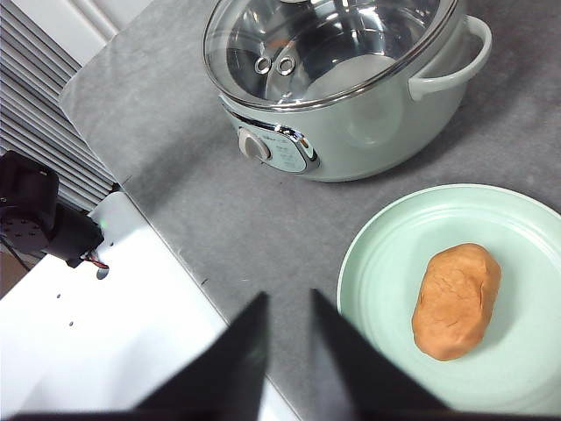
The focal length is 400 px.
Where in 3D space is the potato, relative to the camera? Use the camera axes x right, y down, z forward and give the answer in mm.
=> [123, 60, 288]
